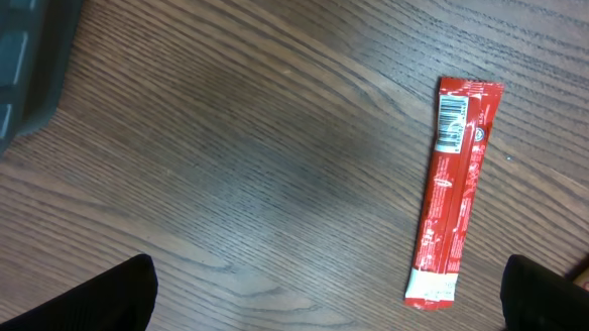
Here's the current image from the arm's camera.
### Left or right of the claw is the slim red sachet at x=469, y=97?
Looks like right.

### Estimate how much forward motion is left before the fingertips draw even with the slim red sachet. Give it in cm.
11.3 cm from the fingertips.

